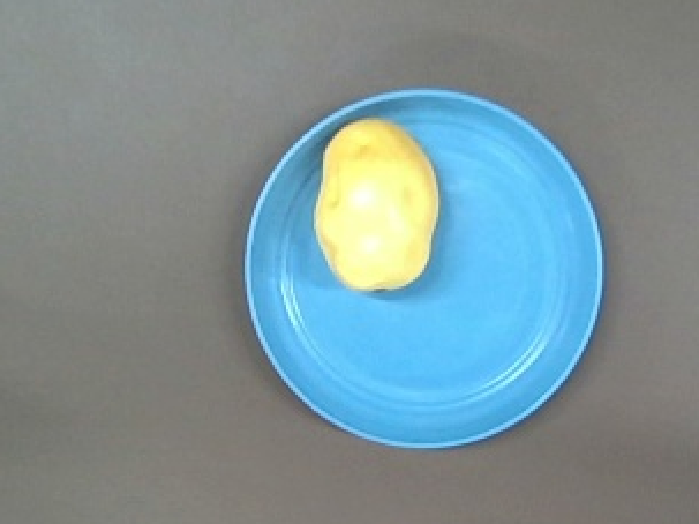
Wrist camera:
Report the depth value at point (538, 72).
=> 50.9cm
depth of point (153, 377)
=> 53.9cm
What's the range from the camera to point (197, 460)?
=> 53.9cm
